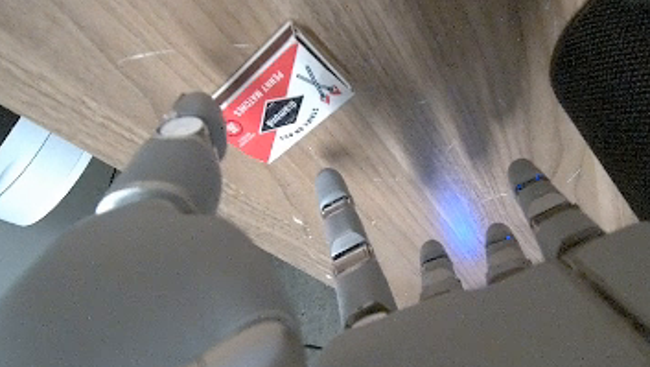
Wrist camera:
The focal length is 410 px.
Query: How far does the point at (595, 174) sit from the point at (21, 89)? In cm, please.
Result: 31.8 cm
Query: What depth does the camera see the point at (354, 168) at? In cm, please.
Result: 22.6 cm
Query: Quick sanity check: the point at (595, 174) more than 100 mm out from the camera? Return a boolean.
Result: true
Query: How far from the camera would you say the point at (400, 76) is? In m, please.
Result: 0.183 m
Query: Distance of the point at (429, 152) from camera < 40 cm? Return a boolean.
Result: true
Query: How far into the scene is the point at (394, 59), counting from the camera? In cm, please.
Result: 17.6 cm
